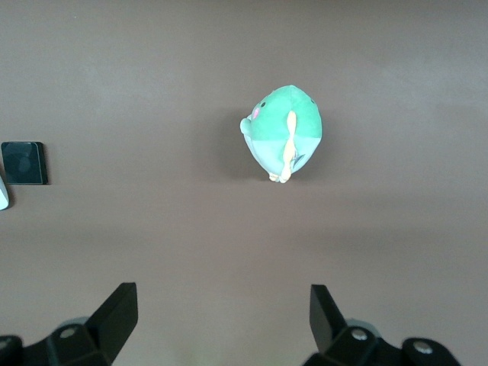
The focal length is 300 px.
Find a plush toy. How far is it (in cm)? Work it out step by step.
Pixel: (282, 130)
Endpoints: (255, 158), (314, 102)
Size in pixels = sqrt((314 - 255)^2 + (158 - 102)^2) = 81 px
True size ≈ 11.6 cm
Distance = focal length * true size / size in pixels = 300 * 11.6 / 81 = 43.0 cm
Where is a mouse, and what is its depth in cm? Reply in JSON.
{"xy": [4, 196], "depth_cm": 58.8}
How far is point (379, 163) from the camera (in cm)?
57.9
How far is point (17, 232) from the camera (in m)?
0.614
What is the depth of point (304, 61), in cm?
54.3
